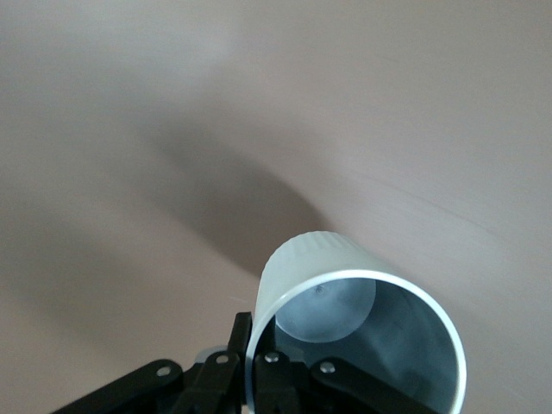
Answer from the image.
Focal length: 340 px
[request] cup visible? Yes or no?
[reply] yes
